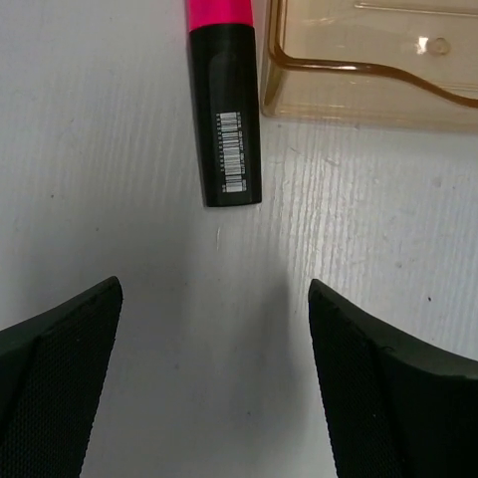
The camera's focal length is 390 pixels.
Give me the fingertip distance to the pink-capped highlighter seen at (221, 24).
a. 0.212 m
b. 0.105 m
b
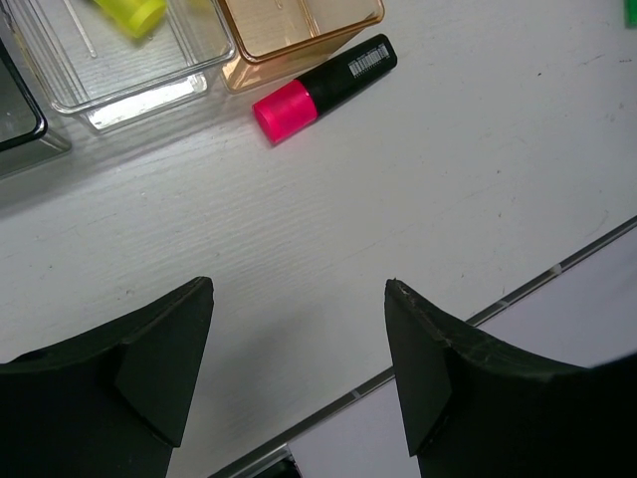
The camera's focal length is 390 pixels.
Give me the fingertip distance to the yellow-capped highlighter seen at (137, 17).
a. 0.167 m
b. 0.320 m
a
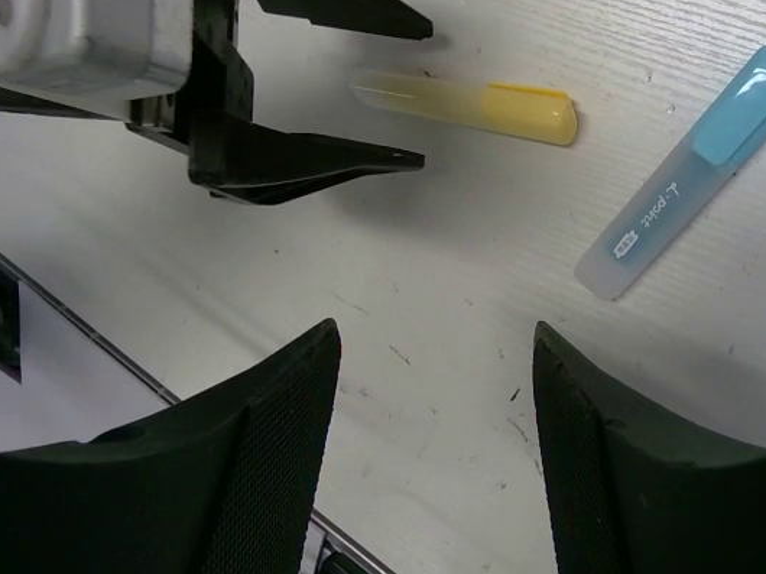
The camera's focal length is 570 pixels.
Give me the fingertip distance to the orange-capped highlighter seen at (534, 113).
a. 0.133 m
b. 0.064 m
a
